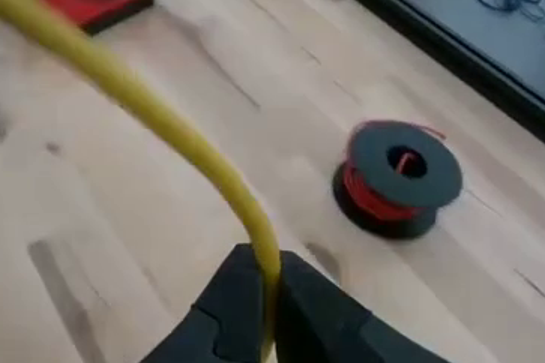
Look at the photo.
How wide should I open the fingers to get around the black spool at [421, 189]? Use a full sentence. To grasp the black spool at [421, 189], the gripper must open about 5.9 centimeters.
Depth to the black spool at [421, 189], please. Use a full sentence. Measured from the camera, the black spool at [421, 189] is 26.9 centimeters away.
